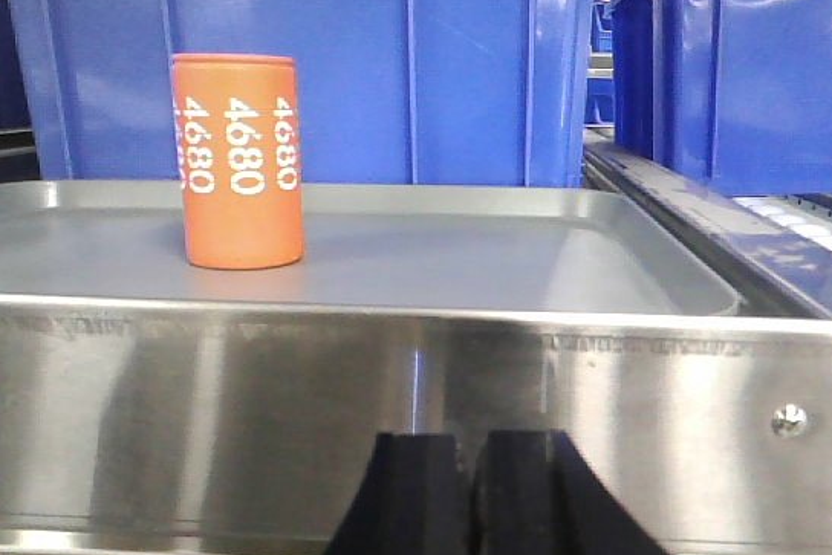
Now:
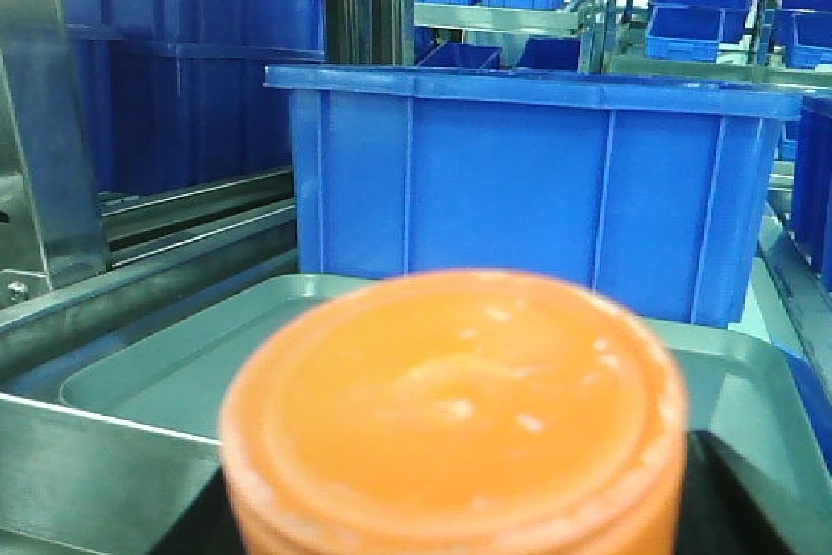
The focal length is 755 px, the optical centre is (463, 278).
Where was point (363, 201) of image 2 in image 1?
[114, 80]
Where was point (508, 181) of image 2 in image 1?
[295, 37]
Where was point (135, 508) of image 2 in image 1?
out of view
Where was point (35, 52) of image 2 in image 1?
out of view
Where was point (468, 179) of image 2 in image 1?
[246, 40]
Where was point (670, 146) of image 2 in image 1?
out of view
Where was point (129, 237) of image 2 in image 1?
out of view
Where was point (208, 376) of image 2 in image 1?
out of view
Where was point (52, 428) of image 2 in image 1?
out of view
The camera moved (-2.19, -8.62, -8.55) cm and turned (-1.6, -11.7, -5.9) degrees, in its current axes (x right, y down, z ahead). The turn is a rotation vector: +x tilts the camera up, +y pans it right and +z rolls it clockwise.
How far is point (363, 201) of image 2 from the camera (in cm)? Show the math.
Match in image 1: (114, 80)
Lens distortion: small
Without the rotation = (114, 80) rotated by (1.6, 11.7, 5.9) degrees = (306, 46)
Disparity in y = 46 - 201 = -155 px
Pixels from centre = 46 - 278 = -232 px
Depth = (focal length * move down - pixels from centre * move ahead) / disparity = (755 * (-8.62) - (-232) * (-8.55)) / (-155) = (-6508.1 - 1983.6) / (-155) = -8491.7 / (-155) = 54.8 cm
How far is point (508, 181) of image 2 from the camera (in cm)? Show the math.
Match in image 1: (295, 37)
Lens distortion: small
Without the rotation = (295, 37) rotated by (1.6, 11.7, 5.9) degrees = (477, 11)
Disparity in y = 11 - 181 = -170 px
Pixels from centre = 11 - 278 = -267 px
Depth = (focal length * move down - pixels from centre * move ahead) / disparity = (755 * (-8.62) - (-267) * (-8.55)) / (-170) = (-6508.1 - 2282.85) / (-170) = -8790.95 / (-170) = 51.7 cm
